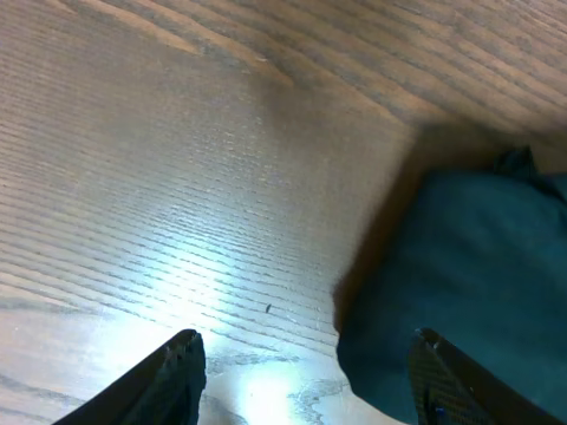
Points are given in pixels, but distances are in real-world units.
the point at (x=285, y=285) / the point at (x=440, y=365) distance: 0.200 meters
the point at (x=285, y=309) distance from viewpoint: 0.273 meters
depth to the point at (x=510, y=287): 0.211 meters
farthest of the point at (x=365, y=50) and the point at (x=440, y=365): the point at (x=365, y=50)
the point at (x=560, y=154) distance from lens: 0.269 meters
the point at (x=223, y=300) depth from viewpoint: 0.268 meters
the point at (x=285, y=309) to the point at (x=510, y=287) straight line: 0.145 meters
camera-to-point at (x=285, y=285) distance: 0.270 meters
